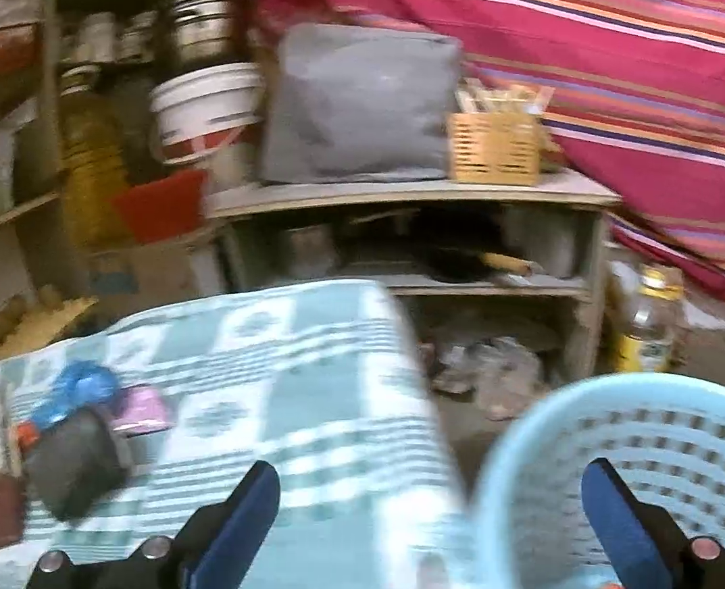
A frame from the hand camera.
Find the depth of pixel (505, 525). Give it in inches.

6.2

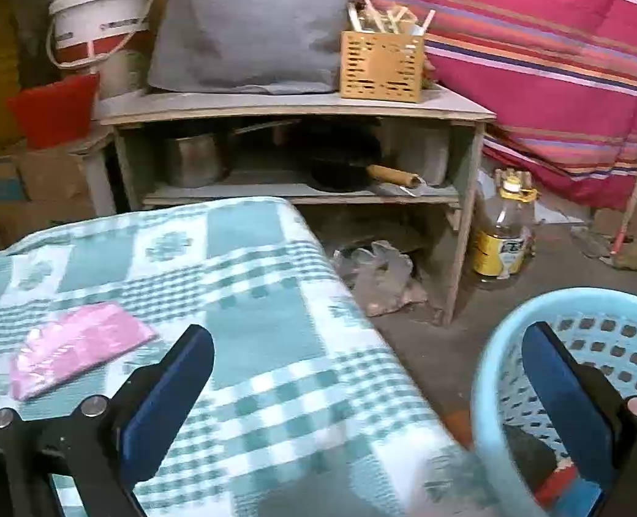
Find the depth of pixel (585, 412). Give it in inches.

2.6

